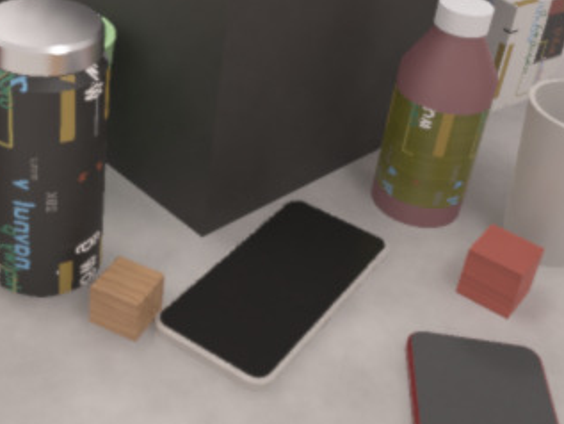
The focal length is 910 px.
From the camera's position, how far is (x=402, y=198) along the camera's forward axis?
555 mm

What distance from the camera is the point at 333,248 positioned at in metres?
0.522

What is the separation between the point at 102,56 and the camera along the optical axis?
0.408 metres

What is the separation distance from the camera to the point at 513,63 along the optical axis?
67.5cm

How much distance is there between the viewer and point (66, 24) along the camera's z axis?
1.319 ft

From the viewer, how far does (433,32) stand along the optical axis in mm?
514

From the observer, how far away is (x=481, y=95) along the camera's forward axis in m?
0.513
